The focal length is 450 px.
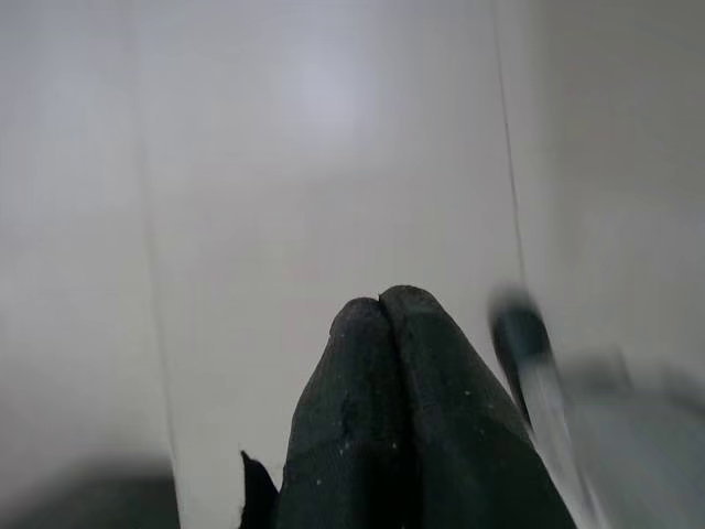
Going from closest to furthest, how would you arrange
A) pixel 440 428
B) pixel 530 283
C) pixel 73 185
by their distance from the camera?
pixel 440 428 → pixel 530 283 → pixel 73 185

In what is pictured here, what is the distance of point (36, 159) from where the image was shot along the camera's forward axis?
876mm

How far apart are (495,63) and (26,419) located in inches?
41.96

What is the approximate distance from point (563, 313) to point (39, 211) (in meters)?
0.953

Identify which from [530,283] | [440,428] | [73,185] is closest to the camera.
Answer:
[440,428]

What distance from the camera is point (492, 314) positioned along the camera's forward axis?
62.7cm

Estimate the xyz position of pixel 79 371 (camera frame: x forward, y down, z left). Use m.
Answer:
(0.858, 0.209, 0.531)

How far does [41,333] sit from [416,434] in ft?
3.379

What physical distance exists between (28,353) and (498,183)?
0.930m

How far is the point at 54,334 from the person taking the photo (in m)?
0.867

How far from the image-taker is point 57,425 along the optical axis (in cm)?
87.3

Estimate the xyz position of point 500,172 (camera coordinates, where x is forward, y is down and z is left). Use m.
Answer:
(0.631, -0.128, -0.203)

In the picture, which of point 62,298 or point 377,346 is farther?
point 62,298

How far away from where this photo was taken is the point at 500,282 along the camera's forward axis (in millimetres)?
627

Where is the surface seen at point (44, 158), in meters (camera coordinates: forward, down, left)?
(0.873, -0.205, 0.609)

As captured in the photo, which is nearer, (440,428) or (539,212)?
(440,428)

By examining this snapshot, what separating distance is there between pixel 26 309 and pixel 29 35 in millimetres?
542

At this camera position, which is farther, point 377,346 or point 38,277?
point 38,277

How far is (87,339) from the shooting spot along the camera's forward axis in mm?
850

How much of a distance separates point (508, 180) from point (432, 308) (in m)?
0.597

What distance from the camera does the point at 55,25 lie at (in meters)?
0.880

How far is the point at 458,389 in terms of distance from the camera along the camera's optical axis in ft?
0.211

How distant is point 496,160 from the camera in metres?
0.632
